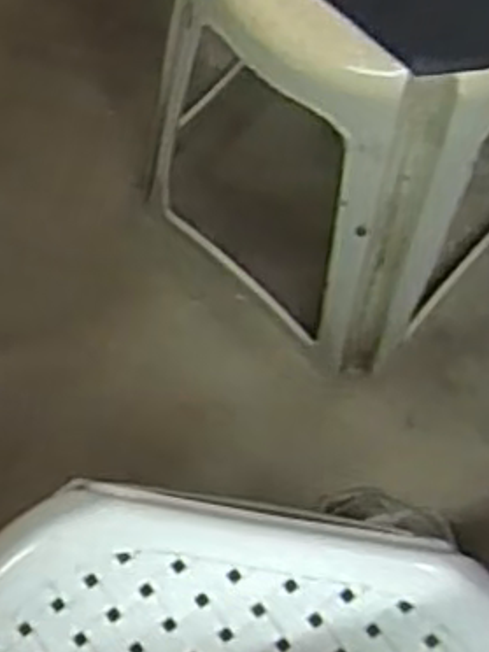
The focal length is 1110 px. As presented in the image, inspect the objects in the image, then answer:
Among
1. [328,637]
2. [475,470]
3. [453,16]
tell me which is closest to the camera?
[328,637]

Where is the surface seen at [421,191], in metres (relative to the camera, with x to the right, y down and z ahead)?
(0.133, -0.102, 0.843)

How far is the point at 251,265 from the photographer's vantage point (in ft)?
3.983

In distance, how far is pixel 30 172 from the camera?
4.090 feet

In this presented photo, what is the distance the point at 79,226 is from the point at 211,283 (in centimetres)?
16.2

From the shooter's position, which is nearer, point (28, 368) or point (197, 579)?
point (197, 579)

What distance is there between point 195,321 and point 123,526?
0.625m

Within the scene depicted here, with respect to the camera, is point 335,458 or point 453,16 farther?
point 335,458

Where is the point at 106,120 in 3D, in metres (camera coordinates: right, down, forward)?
(-0.158, -0.236, 1.251)

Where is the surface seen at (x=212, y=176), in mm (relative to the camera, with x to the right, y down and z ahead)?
(-36, -172, 1261)

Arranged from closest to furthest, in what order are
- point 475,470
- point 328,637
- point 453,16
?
point 328,637 → point 453,16 → point 475,470

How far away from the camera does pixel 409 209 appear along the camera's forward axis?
2.865 feet

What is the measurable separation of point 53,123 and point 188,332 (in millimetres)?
291

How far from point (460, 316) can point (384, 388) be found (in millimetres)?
115

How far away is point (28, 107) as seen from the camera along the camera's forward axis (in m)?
1.266

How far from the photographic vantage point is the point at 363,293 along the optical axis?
103.6 cm

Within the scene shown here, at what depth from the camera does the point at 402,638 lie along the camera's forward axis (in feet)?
1.936

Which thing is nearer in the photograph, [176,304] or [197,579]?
[197,579]

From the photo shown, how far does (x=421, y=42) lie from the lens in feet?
2.296

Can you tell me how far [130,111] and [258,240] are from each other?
0.697ft

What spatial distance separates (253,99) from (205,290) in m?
0.230

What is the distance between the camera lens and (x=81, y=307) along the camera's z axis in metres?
1.218

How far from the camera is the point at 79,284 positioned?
1.221 m
